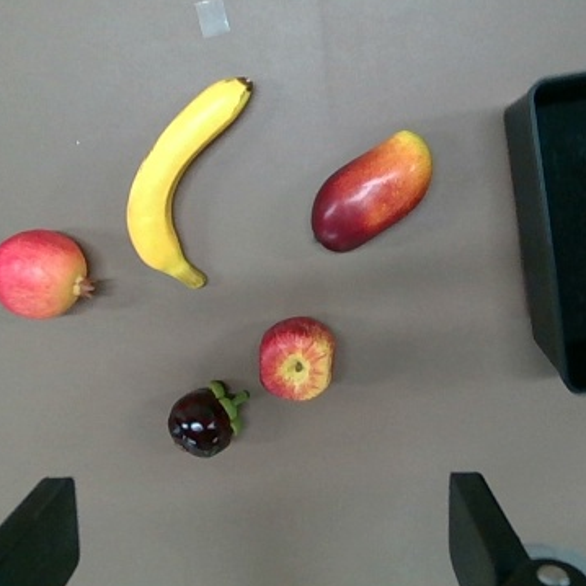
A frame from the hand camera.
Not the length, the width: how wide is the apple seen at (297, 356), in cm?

6 cm.

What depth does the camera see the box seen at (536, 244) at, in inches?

20 in.

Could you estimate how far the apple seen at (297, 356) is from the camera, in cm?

53 cm.

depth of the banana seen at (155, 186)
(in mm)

531 mm.

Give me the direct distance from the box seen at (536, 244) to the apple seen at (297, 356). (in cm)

22 cm.

